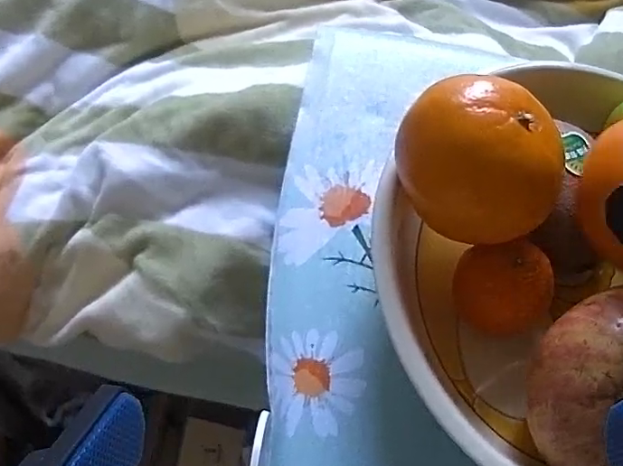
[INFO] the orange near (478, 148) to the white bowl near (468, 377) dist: 8 centimetres
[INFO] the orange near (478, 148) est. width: 5 centimetres
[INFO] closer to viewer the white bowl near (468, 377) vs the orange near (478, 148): The orange
